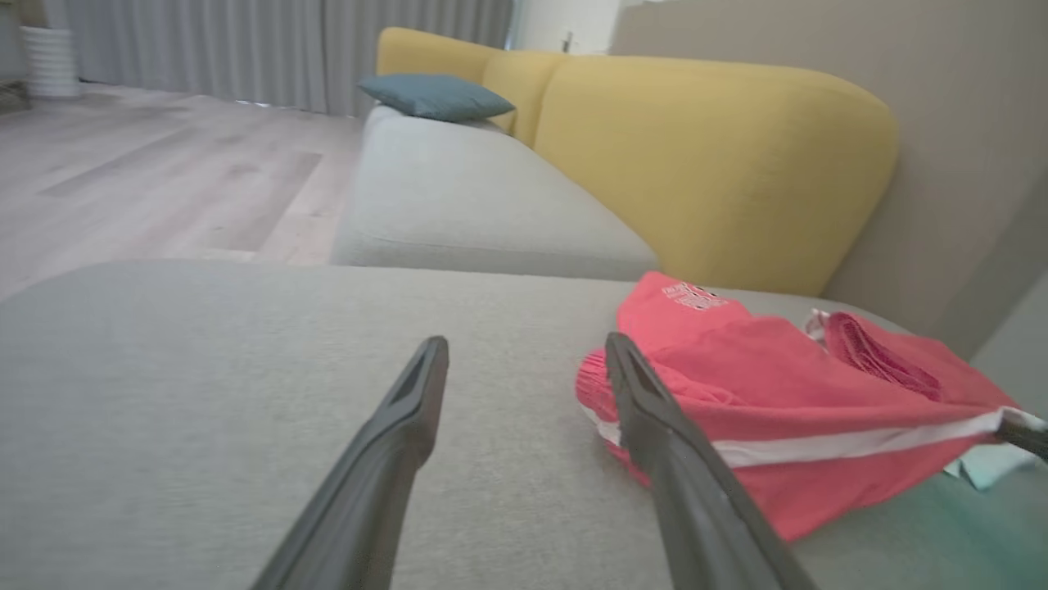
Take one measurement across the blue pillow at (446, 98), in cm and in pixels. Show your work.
Actual size ≈ 65.9 cm
Endpoints: (359, 83), (515, 110)
Apparent size = √((515 − 359)² + (110 − 83)²) = 158 px
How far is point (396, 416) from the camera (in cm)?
7.9
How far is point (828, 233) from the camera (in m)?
0.693
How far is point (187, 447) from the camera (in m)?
0.201
